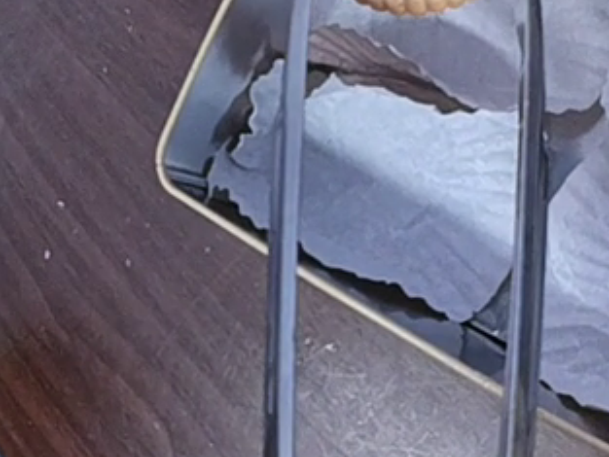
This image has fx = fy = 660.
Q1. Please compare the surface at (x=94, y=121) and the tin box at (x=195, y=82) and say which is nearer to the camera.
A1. The tin box at (x=195, y=82) is closest.

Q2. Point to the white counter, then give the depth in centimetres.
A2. I can't find the white counter in this picture.

